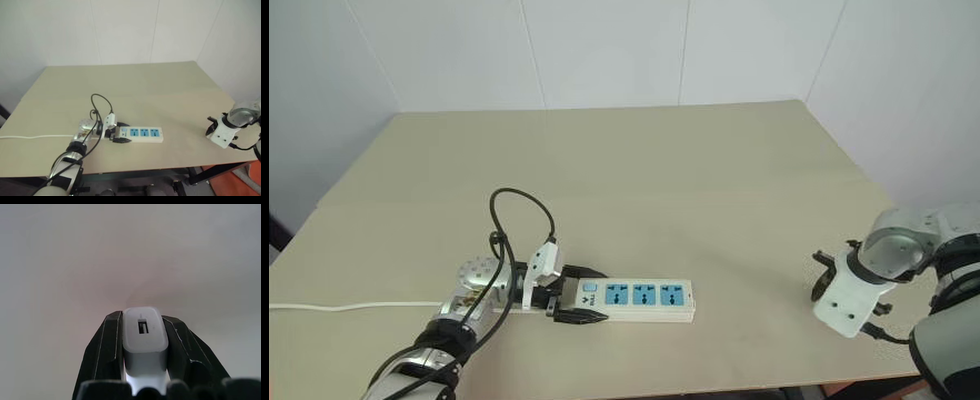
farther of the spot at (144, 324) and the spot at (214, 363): The spot at (144, 324)
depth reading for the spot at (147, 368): 3 inches
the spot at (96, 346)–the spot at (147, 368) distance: 1 inch
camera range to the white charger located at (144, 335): 3 inches
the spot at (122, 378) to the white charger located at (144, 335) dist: 1 inch
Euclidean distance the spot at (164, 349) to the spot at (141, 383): 1 inch
